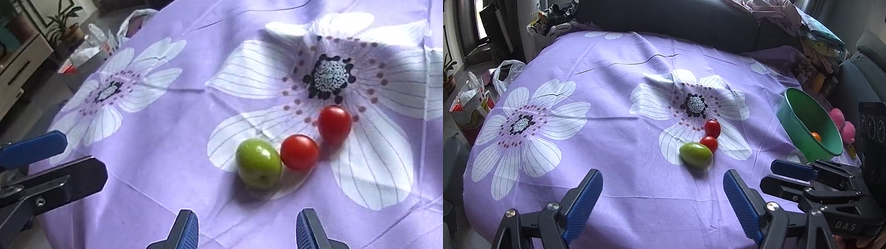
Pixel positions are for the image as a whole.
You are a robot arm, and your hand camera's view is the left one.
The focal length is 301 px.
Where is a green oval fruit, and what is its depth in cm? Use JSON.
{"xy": [258, 164], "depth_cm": 20.9}
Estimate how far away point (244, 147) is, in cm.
22.1
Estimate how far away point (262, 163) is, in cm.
20.9
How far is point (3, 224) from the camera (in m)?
0.078
